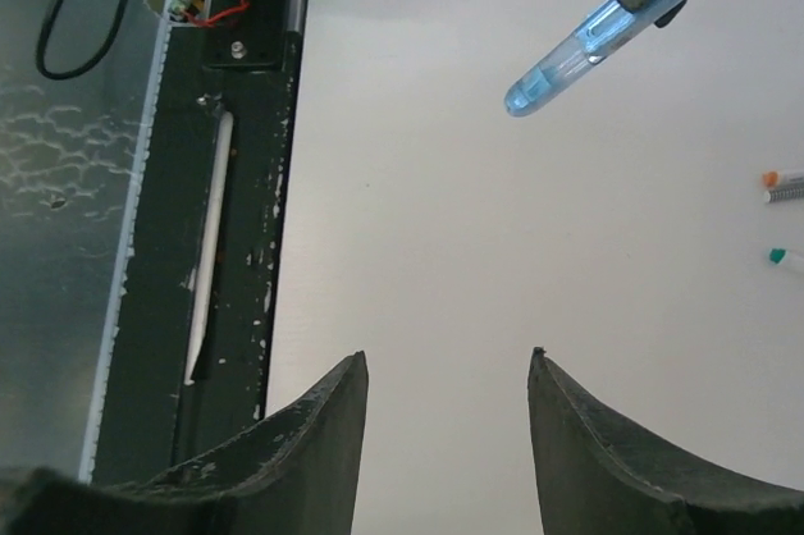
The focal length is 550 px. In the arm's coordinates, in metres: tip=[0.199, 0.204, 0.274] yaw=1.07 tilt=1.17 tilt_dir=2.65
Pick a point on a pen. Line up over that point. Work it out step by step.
Pen: pixel (786, 259)
Where the gripper would land: (457, 426)
Offset right in the image: about 0.255 m
Offset up in the image: about 0.125 m
Image right, in the arm's axes = (cos(yaw), sin(yaw)) = (cos(1.07), sin(1.07)) = (0.480, 0.877)
Image up, in the arm's axes = (-sin(yaw), cos(yaw)) = (-0.877, 0.480)
Move = offset right * image right + offset up * image up = 0.255 * (0.480, 0.877) + 0.125 * (-0.877, 0.480) = (0.013, 0.284) m
New position = tip + move = (0.199, 0.204) + (0.013, 0.284) = (0.212, 0.488) m
Distance to move = sqrt(0.013^2 + 0.284^2) = 0.284 m
Already lined up (within 0.02 m)? 0.284 >= 0.02, so no
